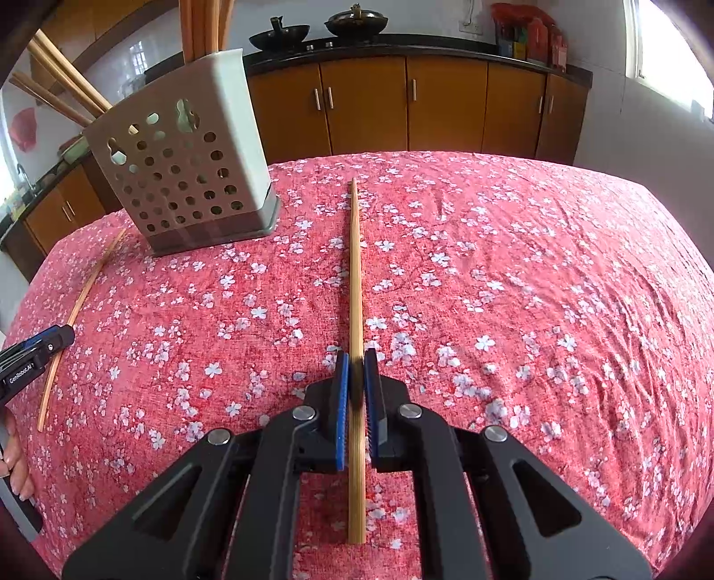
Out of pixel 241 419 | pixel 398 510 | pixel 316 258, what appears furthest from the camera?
pixel 316 258

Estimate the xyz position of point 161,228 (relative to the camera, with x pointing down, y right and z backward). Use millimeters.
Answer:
(-52, -165, -187)

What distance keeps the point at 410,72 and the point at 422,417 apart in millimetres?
1335

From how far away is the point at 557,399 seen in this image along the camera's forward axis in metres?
0.103

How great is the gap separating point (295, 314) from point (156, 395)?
0.328ft

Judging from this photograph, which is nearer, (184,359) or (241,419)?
(241,419)

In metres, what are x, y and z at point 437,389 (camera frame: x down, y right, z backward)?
(0.046, 0.037, -0.118)

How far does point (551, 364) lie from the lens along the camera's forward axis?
0.116 m

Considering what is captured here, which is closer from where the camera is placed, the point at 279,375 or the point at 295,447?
the point at 295,447

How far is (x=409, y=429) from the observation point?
2.65 inches

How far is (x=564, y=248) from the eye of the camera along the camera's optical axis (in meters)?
0.173

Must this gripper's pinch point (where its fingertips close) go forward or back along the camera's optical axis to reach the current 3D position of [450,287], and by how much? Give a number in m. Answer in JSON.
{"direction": "forward", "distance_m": 0.028}

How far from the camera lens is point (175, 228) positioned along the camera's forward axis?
18.9cm

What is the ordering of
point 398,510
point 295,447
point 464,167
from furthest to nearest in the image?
point 464,167, point 398,510, point 295,447

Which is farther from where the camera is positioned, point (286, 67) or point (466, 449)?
point (286, 67)

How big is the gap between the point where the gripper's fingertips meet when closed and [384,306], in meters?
0.038

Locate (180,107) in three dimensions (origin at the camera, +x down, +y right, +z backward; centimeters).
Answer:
(-11.1, -10.7, -11.5)

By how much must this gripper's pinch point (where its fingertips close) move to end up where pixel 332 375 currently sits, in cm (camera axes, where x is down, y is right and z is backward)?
(0.5, -1.3, 0.2)

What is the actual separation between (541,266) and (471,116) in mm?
1329

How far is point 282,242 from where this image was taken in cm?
19.7

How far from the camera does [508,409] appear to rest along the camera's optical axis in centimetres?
10.5

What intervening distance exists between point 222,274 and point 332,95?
1.175 meters

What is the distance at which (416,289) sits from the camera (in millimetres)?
158

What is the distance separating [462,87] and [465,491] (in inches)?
56.85

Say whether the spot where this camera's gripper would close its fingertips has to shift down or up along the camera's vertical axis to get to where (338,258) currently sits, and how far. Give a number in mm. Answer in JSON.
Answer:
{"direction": "up", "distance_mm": 57}

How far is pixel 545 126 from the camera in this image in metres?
1.073

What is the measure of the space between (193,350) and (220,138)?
0.132 m
